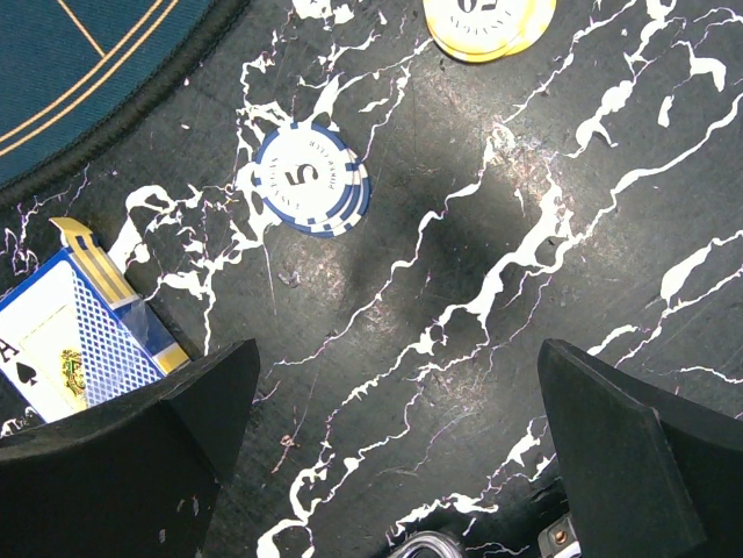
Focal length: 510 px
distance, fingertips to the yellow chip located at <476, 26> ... 0.12 metres
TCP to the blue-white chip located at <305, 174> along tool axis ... 0.08 metres
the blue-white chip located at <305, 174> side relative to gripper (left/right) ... left
